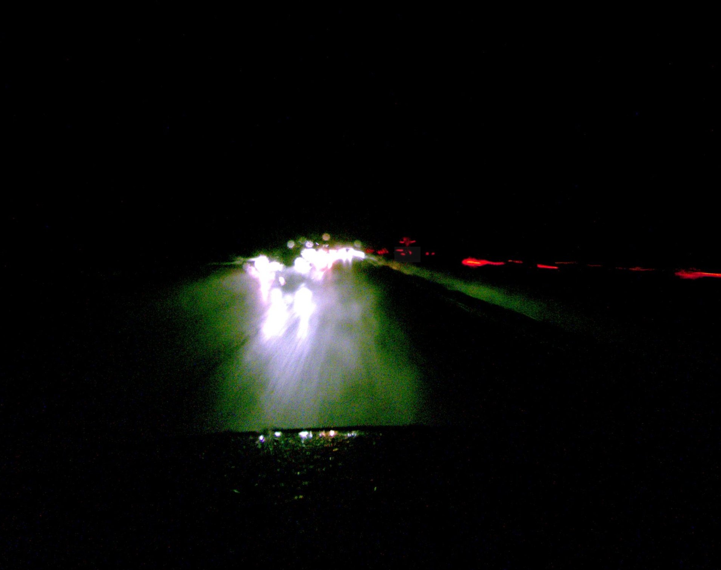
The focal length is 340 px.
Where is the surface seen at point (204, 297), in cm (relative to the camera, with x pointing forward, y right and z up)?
(1332, -610, -50)

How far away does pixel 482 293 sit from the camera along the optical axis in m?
8.38

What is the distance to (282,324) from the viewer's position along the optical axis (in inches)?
322

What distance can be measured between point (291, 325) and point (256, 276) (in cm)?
1714

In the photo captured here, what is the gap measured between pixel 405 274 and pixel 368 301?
7948mm

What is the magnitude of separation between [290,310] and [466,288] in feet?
16.0

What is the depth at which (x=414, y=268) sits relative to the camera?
54.0 feet

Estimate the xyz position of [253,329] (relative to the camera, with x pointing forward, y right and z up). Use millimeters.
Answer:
(7786, -2411, -995)

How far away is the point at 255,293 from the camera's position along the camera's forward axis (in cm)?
1425

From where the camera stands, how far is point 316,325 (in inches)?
306

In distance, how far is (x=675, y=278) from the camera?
1670 centimetres

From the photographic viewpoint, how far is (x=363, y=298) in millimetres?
12191

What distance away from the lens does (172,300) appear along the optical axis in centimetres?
1265

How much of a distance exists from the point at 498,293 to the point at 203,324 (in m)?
7.01

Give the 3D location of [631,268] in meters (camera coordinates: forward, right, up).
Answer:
(19.31, 14.69, 0.94)

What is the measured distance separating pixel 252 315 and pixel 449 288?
19.1ft

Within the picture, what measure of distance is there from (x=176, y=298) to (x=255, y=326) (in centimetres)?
756

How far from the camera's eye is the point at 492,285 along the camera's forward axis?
7961mm
